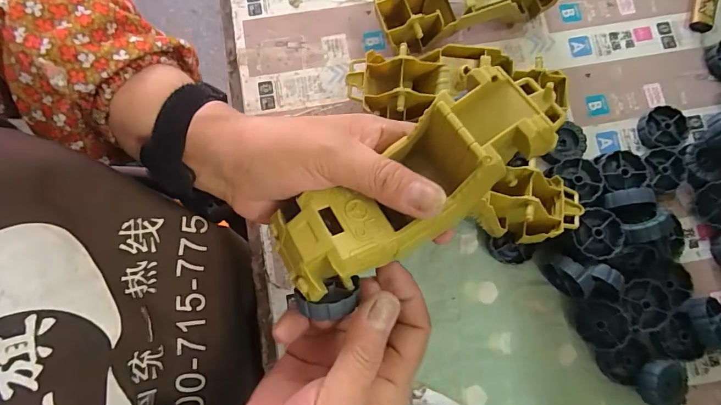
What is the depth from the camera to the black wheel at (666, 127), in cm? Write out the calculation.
Edges: (636, 127), (689, 127)
Physical size across the view ≈ 4.6 cm
Apparent size = 689 − 636 = 53 px
Focal length ≈ 400 px
Depth = focal length × physical size ÷ apparent size = 400 × 4.6 ÷ 53 = 34.7 cm
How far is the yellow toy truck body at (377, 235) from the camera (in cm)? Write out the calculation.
Edges: (288, 272), (552, 85)
Physical size across the view ≈ 17.7 cm
Apparent size = √((552 − 288)² + (272 − 85)²) = 324 px
Depth = focal length × physical size ÷ apparent size = 400 × 17.7 ÷ 324 = 21.9 cm
